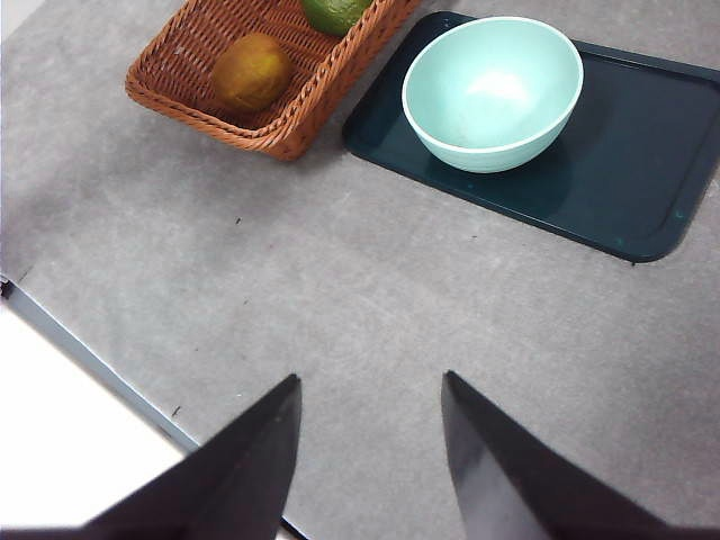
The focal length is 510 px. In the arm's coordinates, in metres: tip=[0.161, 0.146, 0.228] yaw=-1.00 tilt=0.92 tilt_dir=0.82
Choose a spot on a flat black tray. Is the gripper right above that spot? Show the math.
Flat black tray: at (636, 158)
Where the gripper would land: (477, 487)
Gap right in the image: about 0.132 m
Gap up in the image: about 0.209 m
Image right, in the arm's axes = (cos(yaw), sin(yaw)) = (cos(-1.00), sin(-1.00)) = (0.540, -0.841)
Image up, in the arm's axes = (-sin(yaw), cos(yaw)) = (0.841, 0.540)
Move = gap right * image right + gap up * image up = 0.132 * (0.540, -0.841) + 0.209 * (0.841, 0.540) = (0.247, 0.002) m
Target = tip + move = (0.161, 0.146) + (0.247, 0.002) = (0.408, 0.148) m
Distance to move = sqrt(0.247^2 + 0.002^2) = 0.247 m
Lined up (within 0.02 m)? 0.247 >= 0.02, so no
